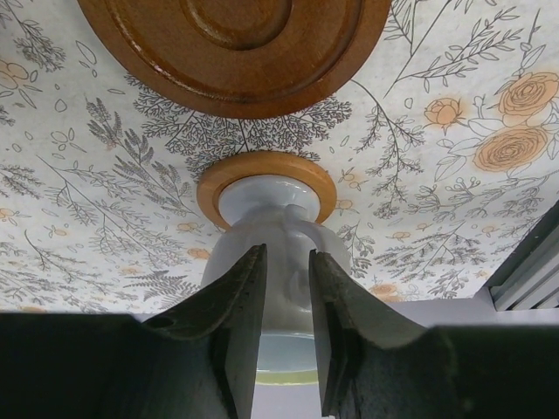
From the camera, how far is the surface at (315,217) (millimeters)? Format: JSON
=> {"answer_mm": 248}
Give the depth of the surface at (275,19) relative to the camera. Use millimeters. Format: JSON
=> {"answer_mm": 142}
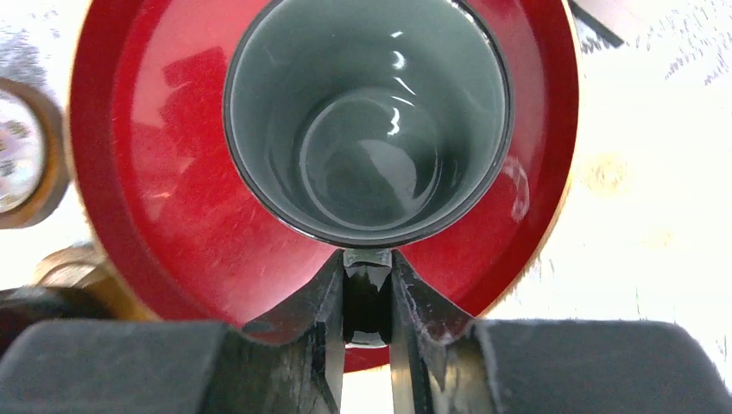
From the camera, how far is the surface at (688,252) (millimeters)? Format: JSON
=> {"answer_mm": 199}
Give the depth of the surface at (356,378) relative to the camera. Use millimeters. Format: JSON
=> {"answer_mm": 66}
